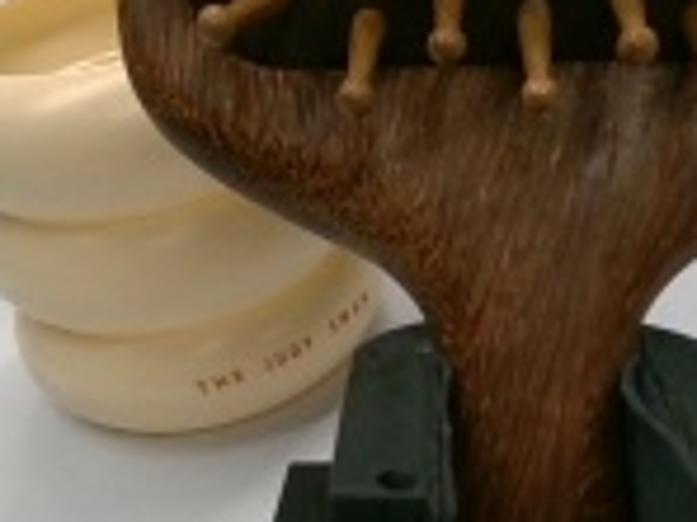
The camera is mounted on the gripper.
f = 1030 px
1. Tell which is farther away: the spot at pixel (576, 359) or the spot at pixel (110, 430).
spot at pixel (110, 430)
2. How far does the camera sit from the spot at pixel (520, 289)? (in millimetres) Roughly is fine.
91
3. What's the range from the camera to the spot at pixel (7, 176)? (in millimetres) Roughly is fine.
231
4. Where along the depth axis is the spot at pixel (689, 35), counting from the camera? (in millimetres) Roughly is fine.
88
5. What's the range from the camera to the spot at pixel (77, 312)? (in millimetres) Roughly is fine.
248
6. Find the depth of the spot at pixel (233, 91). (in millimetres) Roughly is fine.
95
